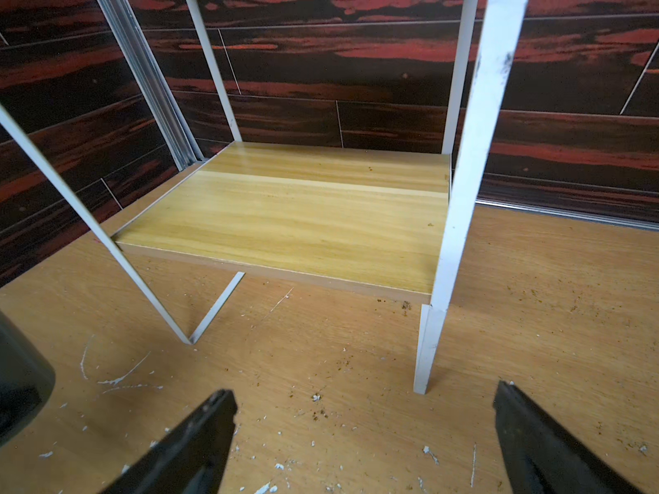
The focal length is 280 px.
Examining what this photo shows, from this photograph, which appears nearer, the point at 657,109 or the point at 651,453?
the point at 651,453

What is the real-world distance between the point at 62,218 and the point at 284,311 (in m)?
0.54

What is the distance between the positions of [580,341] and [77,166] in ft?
2.92

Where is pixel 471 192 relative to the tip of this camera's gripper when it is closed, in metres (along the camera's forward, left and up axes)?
(0.029, -0.056, 0.074)

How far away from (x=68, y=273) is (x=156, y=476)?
0.59 m

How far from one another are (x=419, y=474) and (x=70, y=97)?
78.9cm

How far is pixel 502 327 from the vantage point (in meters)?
0.32

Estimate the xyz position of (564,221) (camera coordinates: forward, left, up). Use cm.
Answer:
(43.2, -40.2, 4.1)

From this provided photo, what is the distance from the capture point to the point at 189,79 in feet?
2.16

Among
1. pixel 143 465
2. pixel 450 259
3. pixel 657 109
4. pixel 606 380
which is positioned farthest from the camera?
pixel 657 109

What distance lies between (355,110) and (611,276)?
478 millimetres

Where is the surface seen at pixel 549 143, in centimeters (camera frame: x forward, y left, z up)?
(41.5, -36.1, 15.8)

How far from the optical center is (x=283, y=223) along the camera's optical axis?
0.26 metres

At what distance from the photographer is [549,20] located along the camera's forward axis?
1.083ft

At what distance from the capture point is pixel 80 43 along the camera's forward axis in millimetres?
559

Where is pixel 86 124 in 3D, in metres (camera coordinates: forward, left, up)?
(0.598, 0.475, 0.226)

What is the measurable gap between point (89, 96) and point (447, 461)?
0.81 metres

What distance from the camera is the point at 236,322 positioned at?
1.274ft

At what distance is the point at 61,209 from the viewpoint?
1.986 ft

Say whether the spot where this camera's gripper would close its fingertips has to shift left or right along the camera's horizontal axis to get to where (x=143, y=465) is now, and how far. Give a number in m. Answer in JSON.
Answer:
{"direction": "left", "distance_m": 0.053}

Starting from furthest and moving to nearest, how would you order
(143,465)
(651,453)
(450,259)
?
(651,453) > (450,259) > (143,465)

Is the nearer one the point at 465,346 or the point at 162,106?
the point at 465,346

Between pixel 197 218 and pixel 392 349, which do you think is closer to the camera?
pixel 197 218

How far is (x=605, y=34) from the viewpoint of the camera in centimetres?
31.4

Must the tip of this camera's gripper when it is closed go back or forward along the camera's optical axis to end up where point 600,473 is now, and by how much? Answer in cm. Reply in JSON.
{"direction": "back", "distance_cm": 4.2}

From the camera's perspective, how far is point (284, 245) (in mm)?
234

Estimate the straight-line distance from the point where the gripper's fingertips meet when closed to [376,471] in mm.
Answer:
210
